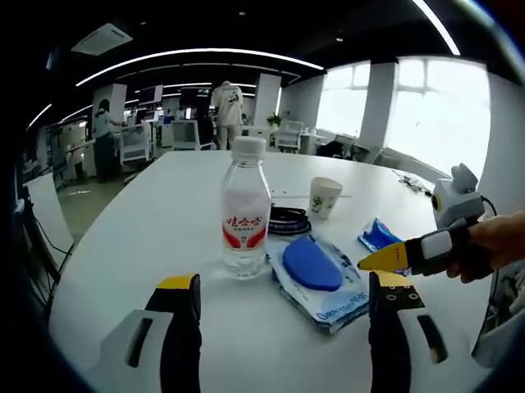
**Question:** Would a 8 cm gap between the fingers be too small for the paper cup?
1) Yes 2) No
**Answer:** 2)

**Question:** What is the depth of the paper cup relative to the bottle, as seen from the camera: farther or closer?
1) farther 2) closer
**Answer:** 1)

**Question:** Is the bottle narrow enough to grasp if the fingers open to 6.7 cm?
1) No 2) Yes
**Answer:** 2)

